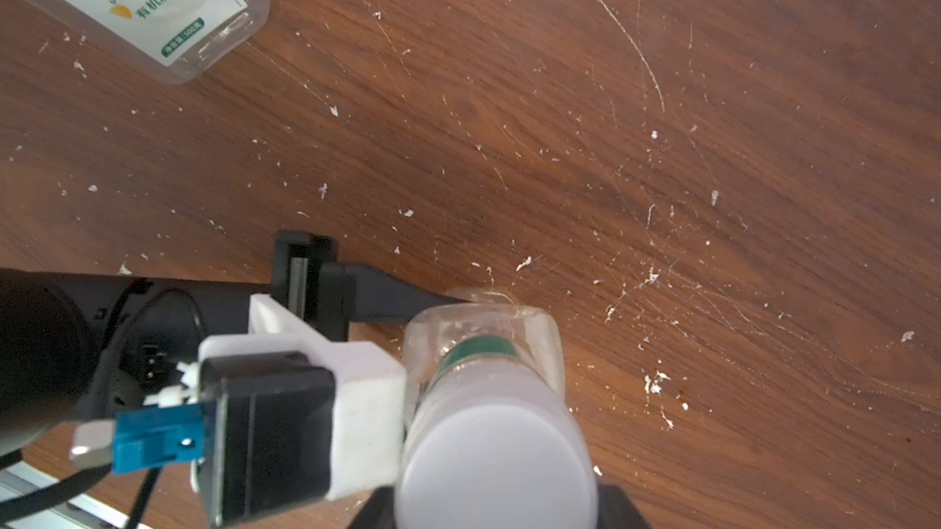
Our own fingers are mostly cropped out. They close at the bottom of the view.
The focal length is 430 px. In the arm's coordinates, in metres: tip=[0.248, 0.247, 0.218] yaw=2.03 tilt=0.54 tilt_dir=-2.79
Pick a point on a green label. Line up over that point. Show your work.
Green label: at (190, 31)
Going straight down, the gripper lands at: (482, 510)
Gap right in the picture ≈ -0.161 m
Gap up in the picture ≈ 0.184 m
Picture right, in the arm's axes = (cos(yaw), sin(yaw)) = (cos(2.03), sin(2.03)) = (-0.443, 0.896)
Picture up, in the arm's axes = (-sin(yaw), cos(yaw)) = (-0.896, -0.443)
Move = gap right × picture right + gap up × picture up = -0.161 × (-0.443, 0.896) + 0.184 × (-0.896, -0.443) = (-0.094, -0.226) m
Goal = tip + move = (0.248, 0.247) + (-0.094, -0.226) = (0.154, 0.021) m
Distance to move = √((-0.094)² + (-0.226)²) = 0.245 m
Lined up already (within 0.02 m)? 0.245 ≥ 0.02, so no
